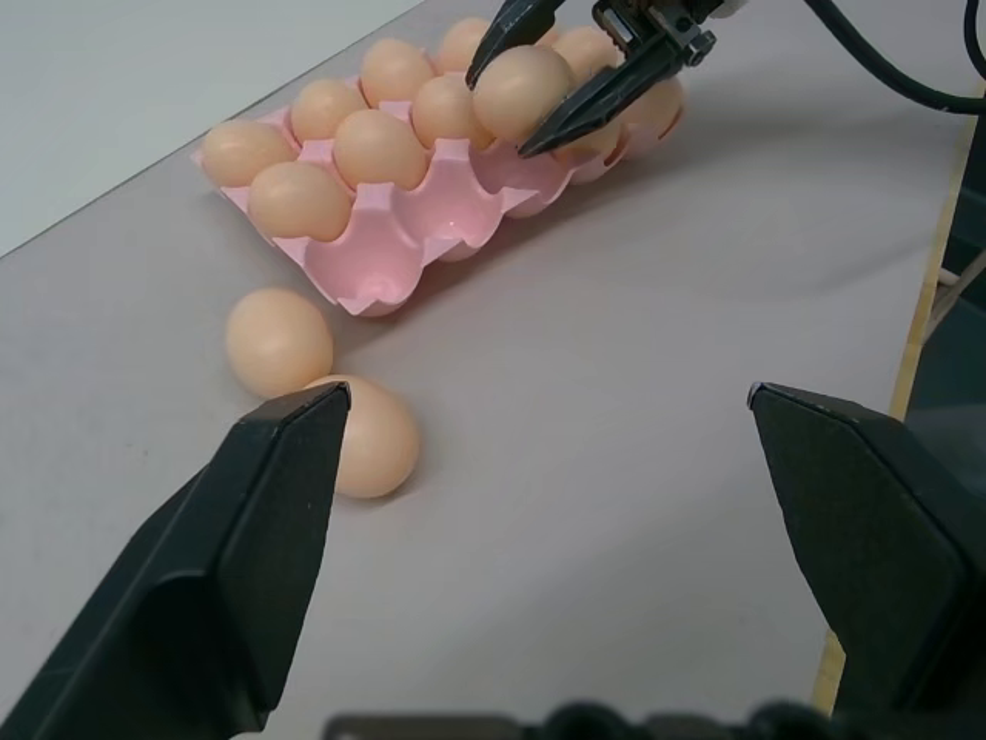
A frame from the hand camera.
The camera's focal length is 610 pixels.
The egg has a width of 4.3 centimetres.
